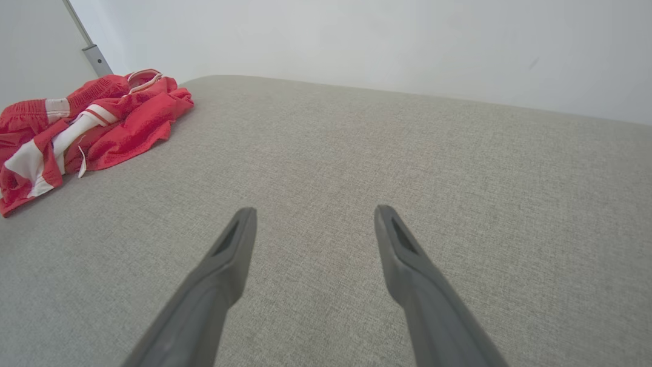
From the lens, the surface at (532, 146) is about 25.8 cm away.
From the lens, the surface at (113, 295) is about 21.1 cm away.
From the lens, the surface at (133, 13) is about 83.6 cm away.
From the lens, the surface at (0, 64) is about 75.0 cm away.
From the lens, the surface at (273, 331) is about 16.8 cm away.
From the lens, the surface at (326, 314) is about 16.9 cm away.
